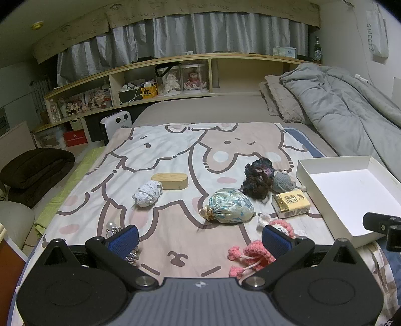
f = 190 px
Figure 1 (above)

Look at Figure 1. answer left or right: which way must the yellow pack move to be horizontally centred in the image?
Left.
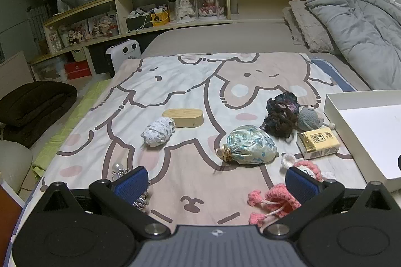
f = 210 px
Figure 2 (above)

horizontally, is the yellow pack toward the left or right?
Right.
